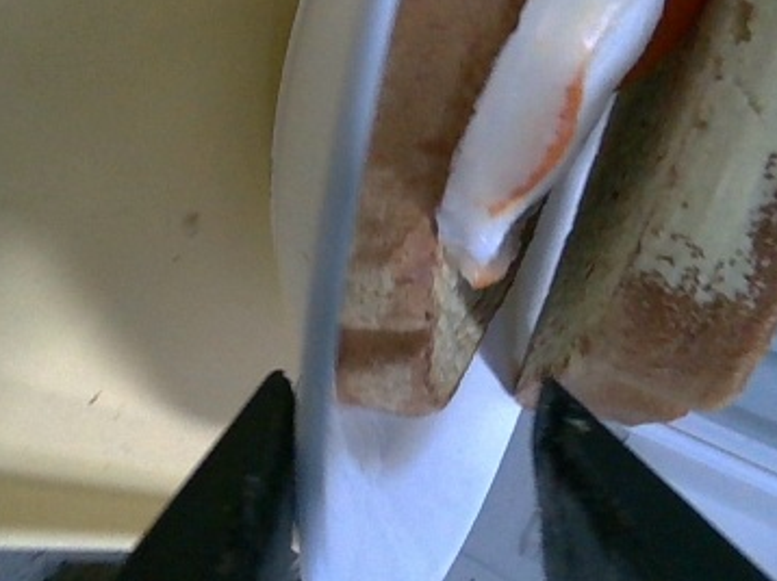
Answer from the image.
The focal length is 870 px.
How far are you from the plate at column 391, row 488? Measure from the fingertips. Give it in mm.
approximately 29 millimetres
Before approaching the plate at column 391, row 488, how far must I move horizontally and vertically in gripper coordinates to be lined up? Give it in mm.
left by 1 millimetre, then down by 26 millimetres
